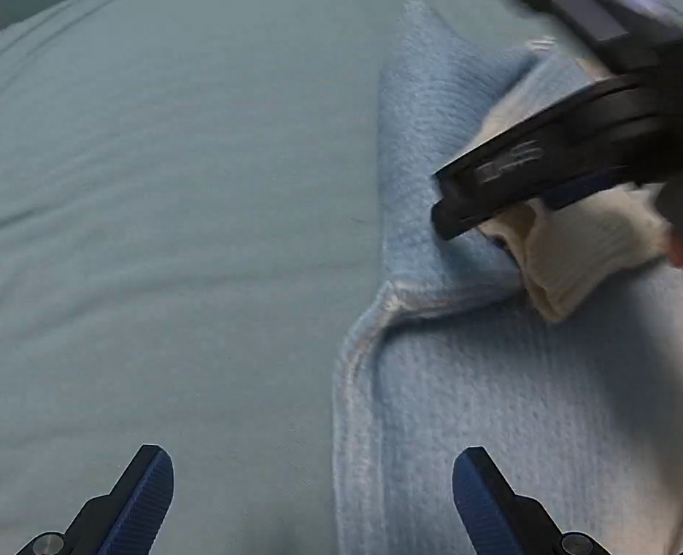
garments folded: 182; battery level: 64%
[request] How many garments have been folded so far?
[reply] 182 garments have been folded so far.
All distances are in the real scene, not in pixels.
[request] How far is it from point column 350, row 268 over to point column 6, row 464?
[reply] roughly 262 mm
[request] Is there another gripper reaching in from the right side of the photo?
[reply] Yes, a black gripper is reaching in from the upper right.
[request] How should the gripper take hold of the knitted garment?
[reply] It should pinch a folded edge gently and lift slowly so the knit doesn't snag or stretch.
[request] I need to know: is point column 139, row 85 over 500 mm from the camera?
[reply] no
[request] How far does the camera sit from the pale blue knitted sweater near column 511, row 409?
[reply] roughly 210 mm
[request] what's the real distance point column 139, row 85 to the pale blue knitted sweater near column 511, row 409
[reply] roughly 419 mm
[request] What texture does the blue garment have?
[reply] It has a ribbed, knitted texture.
